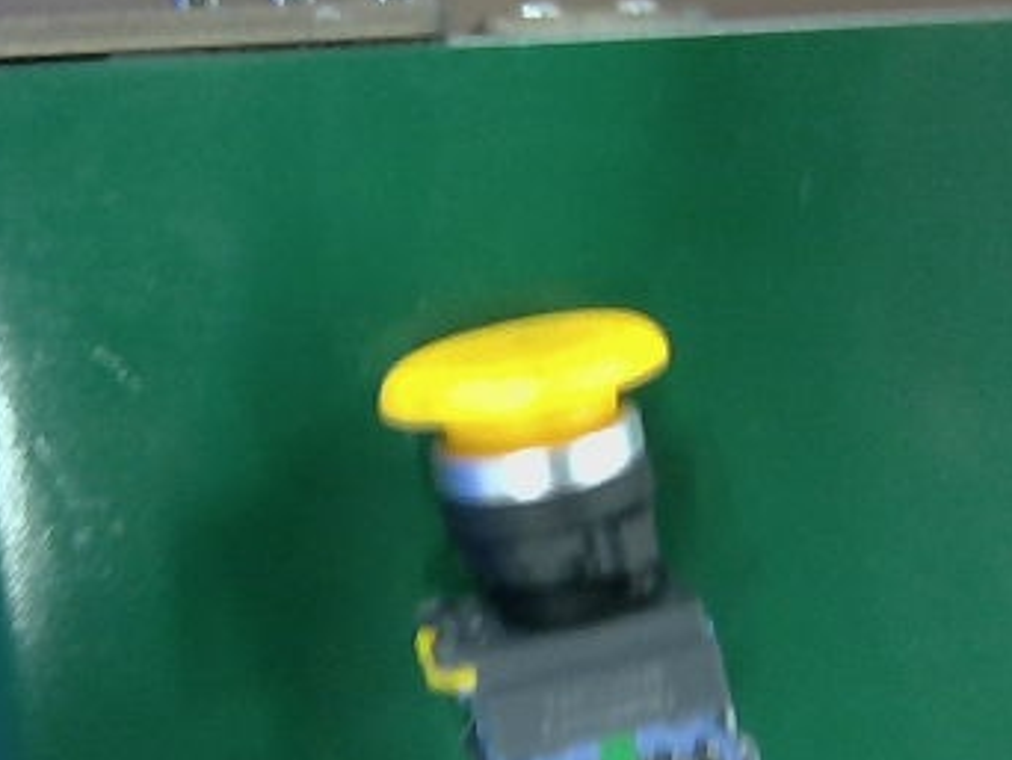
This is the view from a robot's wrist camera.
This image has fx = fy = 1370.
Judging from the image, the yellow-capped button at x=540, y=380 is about 4.3cm long.
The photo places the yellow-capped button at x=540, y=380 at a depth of 19.0cm.
